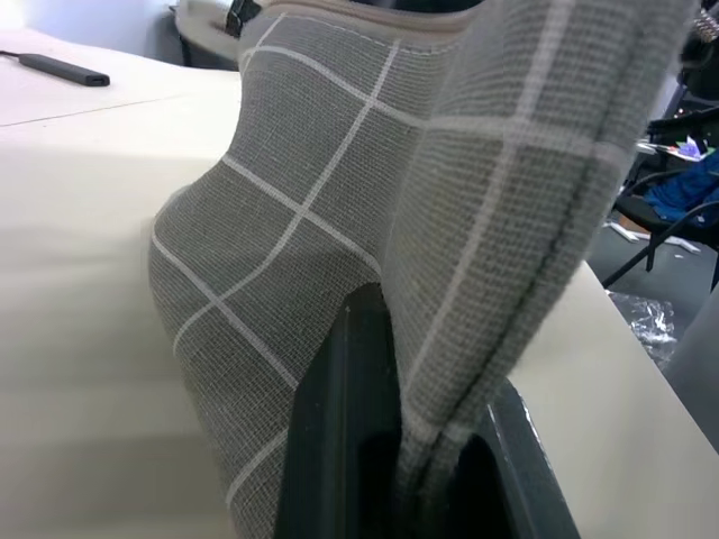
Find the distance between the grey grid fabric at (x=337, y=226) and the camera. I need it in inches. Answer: 4 inches
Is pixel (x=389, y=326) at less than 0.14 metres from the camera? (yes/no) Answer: yes
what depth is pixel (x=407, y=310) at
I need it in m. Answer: 0.06 metres
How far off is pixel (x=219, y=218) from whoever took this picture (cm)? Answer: 13 centimetres
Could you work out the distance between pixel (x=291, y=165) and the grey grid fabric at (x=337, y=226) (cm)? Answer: 2 centimetres
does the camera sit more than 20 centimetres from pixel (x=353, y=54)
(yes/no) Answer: no
